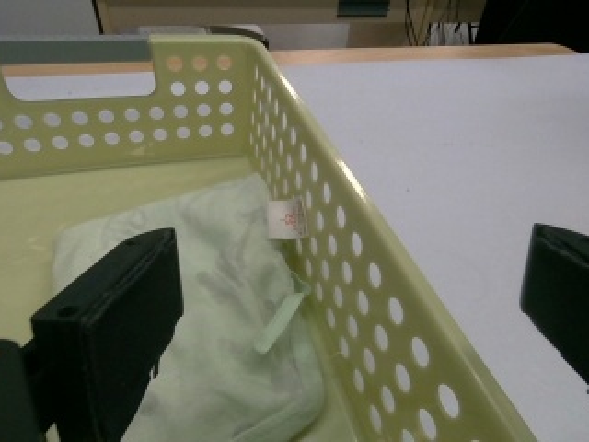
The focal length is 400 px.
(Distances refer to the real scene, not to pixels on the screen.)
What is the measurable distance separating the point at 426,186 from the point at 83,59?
235 mm

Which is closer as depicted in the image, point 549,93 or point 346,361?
point 346,361

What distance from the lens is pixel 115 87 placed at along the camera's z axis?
14.20 inches

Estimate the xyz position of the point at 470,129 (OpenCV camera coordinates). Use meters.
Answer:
(0.161, -0.084, 0.360)

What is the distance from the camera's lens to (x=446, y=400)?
0.109 metres

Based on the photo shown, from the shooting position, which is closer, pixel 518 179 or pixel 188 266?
pixel 188 266

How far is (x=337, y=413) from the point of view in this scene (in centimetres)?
16.7

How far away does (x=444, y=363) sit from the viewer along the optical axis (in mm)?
107

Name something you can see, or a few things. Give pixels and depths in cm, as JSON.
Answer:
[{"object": "folded pale green cloth", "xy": [223, 304], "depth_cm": 17.9}, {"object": "small white tag", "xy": [286, 218], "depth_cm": 20.4}]

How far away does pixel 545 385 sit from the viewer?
0.604 ft

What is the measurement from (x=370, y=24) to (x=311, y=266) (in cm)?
193.3

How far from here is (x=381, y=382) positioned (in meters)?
0.140

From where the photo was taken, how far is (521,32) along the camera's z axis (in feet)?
4.234

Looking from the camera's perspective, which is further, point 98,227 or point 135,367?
point 98,227

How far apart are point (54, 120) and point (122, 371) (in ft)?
0.752

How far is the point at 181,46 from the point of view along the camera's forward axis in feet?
0.795

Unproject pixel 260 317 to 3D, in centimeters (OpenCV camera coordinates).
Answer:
(-1.5, 4.3, 17.8)

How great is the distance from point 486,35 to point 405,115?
1.311 meters
